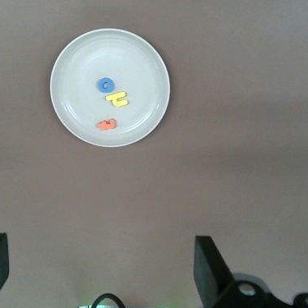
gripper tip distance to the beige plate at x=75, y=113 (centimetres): 41.4
